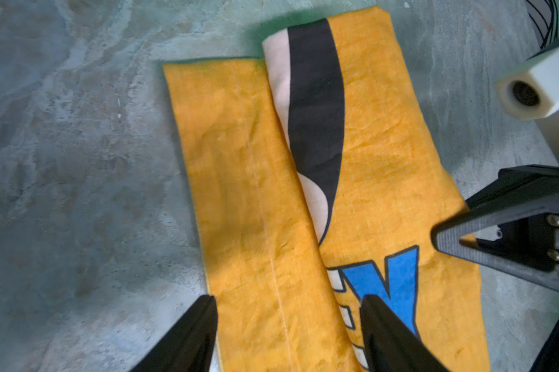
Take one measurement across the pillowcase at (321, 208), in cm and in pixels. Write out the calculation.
Actual size ≈ 17.6 cm
Edge pixels: (199, 232), (454, 184)
Size in the image = √((454 − 199)² + (232 − 184)²) = 259 px
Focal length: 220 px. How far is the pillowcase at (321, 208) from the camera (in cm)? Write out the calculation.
Depth = focal length × actual size / size in the image = 220 × 17.6 / 259 = 14.9 cm
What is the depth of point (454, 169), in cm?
25.5
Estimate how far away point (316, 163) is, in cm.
13.3
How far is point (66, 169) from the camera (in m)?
0.13
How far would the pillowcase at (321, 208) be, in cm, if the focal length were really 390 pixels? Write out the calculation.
Depth = focal length × actual size / size in the image = 390 × 17.6 / 259 = 26.5 cm
